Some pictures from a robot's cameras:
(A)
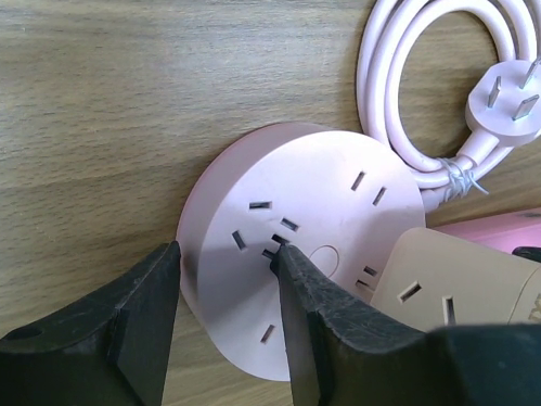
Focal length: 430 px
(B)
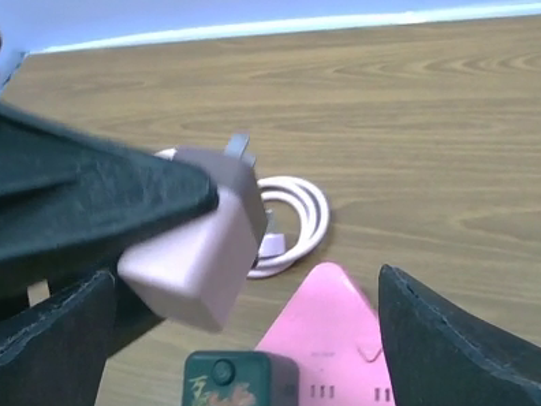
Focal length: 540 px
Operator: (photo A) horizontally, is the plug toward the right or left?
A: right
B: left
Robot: A: right
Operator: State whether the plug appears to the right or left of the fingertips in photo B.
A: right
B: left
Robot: B: left
